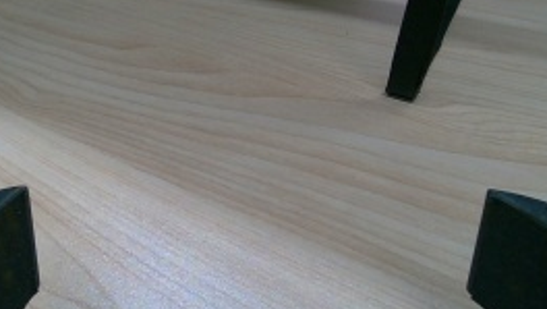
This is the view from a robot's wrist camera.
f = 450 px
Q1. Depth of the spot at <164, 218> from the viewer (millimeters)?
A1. 188 millimeters

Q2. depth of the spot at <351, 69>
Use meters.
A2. 0.315 meters

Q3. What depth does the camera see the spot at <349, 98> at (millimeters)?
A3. 283 millimeters

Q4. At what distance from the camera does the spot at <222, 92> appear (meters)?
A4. 0.277 meters

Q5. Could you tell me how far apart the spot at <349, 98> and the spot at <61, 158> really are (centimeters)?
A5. 17.0 centimeters

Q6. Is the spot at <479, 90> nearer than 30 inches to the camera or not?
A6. yes

